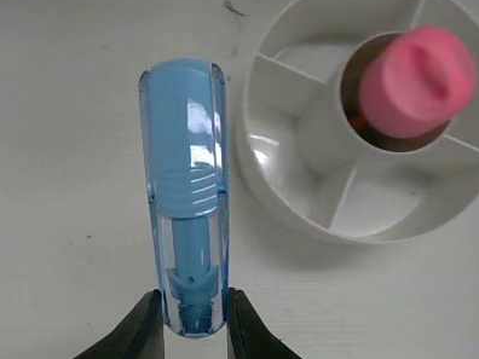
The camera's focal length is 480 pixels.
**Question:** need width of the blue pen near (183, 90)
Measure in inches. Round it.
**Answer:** 1 in

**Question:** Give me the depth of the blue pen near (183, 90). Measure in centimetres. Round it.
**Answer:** 14 cm

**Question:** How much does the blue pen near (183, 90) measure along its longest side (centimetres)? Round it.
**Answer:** 8 cm

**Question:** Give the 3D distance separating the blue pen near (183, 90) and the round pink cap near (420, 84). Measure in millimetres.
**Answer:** 116 mm

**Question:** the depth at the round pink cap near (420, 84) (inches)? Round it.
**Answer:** 8 in

